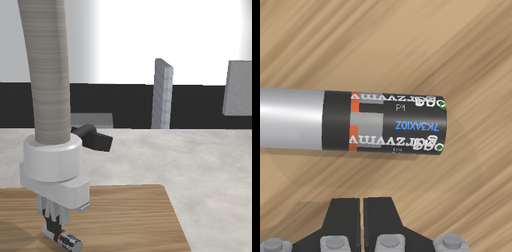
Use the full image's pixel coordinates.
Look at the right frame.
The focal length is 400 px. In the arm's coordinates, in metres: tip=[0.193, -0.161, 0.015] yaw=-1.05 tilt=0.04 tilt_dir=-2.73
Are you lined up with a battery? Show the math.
Battery: at (340, 121)
Where the gripper would land: (360, 156)
Gap right in the picture ~ -0.007 m
Gap up in the picture ~ 0.025 m
Picture right, in the arm's axes = (cos(yaw), sin(yaw)) = (cos(-1.05), sin(-1.05)) = (0.498, -0.867)
Picture up, in the arm's axes = (-sin(yaw), cos(yaw)) = (0.867, 0.498)
Move = gap right * picture right + gap up * picture up = -0.007 * (0.498, -0.867) + 0.025 * (0.867, 0.498) = (0.018, 0.019) m
Goal = tip + move = (0.193, -0.161) + (0.018, 0.019) = (0.211, -0.142) m
Length of the move = sqrt(0.018**2 + 0.019**2) = 0.026 m
Lined up (within 0.02 m)? 0.026 >= 0.02, so no
